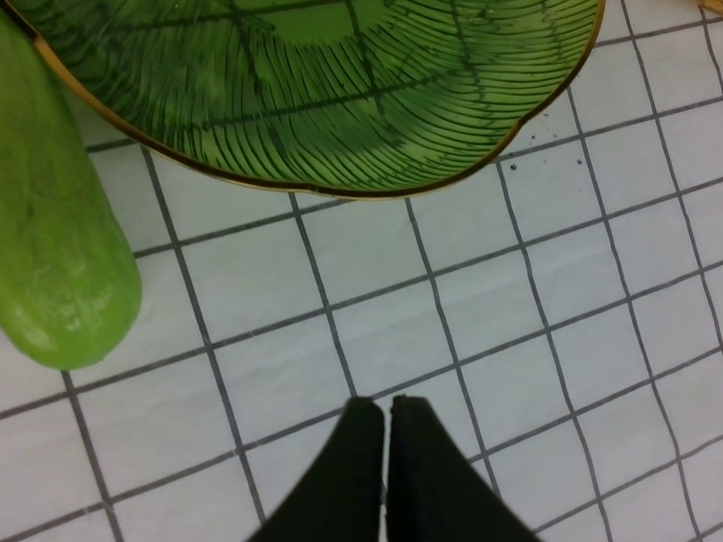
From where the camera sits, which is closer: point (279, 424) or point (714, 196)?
point (279, 424)

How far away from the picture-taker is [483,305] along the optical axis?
297 millimetres

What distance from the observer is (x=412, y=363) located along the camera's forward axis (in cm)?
28.2

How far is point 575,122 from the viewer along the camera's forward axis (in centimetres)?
32.4

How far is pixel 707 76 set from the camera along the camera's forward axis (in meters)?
0.359

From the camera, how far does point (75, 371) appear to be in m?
0.235

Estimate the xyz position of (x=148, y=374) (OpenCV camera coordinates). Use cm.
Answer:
(-7.6, 3.7, 24.4)

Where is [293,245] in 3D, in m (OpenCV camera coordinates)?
(-0.027, -0.010, 0.267)

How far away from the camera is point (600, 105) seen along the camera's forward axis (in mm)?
330

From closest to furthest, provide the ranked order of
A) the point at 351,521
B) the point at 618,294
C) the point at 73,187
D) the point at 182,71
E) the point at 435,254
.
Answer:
1. the point at 351,521
2. the point at 73,187
3. the point at 182,71
4. the point at 435,254
5. the point at 618,294

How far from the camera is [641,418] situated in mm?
322

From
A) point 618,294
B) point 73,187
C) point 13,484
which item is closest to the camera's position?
point 73,187

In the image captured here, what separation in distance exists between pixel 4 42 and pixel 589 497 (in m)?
0.288

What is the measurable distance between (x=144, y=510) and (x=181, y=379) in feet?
0.153

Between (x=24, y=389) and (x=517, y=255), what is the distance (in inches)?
8.00

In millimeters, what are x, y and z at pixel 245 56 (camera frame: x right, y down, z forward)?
(-44, -83, 264)

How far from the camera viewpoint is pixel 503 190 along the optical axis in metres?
0.306

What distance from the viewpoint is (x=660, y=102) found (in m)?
0.345

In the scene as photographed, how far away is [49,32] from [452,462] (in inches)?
7.29

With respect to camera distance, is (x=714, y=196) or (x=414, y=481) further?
(x=714, y=196)

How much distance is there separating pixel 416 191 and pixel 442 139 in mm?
39

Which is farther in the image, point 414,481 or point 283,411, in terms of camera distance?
point 283,411

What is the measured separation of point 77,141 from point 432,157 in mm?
129
